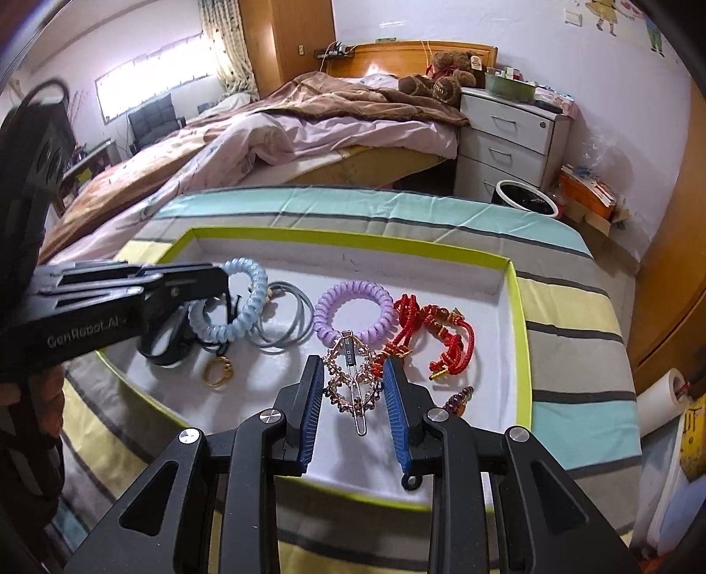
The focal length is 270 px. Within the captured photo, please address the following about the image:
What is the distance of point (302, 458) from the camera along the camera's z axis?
0.066 m

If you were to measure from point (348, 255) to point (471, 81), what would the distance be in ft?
3.925

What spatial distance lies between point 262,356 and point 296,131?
75.0 centimetres

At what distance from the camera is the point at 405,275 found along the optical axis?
19.3 centimetres

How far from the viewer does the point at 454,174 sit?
44.42 inches

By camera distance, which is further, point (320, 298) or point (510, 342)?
point (320, 298)

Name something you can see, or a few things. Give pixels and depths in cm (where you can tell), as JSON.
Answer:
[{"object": "rose-gold beaded hair clip", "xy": [353, 389], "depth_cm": 12.1}, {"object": "red knotted cord bracelet", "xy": [441, 336]}, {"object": "light blue spiral hair tie", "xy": [254, 283]}, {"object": "purple spiral hair tie", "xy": [353, 288]}, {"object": "gold ring", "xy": [216, 373]}]

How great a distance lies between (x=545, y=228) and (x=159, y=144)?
202.7 cm

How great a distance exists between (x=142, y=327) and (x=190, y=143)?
1.302 meters

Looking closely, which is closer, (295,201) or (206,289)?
(206,289)

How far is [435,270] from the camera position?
184 millimetres

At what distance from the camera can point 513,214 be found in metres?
0.241

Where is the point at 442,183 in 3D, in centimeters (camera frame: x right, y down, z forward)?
(44.5, -54.8, 119.1)

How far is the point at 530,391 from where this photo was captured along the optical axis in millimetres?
100

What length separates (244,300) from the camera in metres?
0.197

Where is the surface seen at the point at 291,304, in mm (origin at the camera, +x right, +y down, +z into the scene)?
(-42, 6, 190)

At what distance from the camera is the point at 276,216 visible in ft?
0.903

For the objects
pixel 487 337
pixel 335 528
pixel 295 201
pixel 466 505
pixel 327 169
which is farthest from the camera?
pixel 327 169
